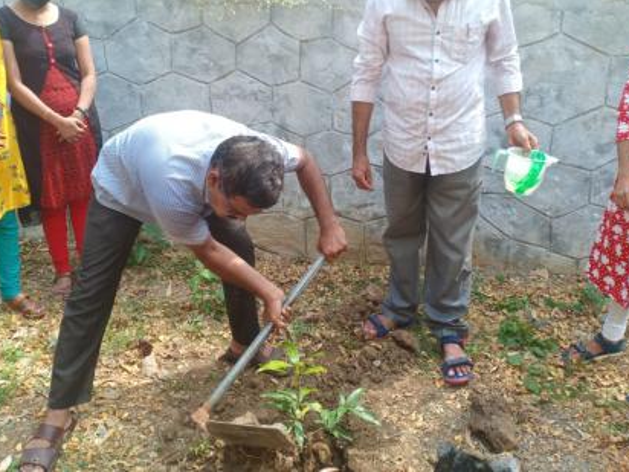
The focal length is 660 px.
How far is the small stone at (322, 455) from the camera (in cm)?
234.8
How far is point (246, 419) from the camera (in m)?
2.234
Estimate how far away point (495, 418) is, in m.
2.502
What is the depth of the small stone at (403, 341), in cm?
298.0
